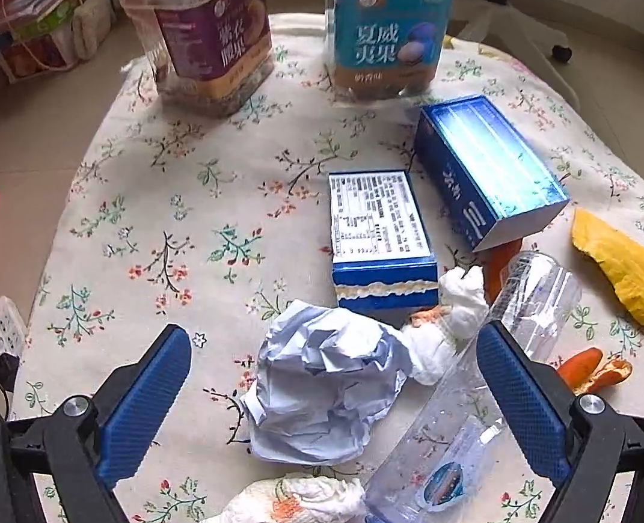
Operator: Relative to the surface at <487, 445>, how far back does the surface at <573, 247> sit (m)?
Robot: 0.089
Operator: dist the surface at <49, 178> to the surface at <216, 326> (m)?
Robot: 0.698
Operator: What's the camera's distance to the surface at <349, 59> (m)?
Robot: 0.259
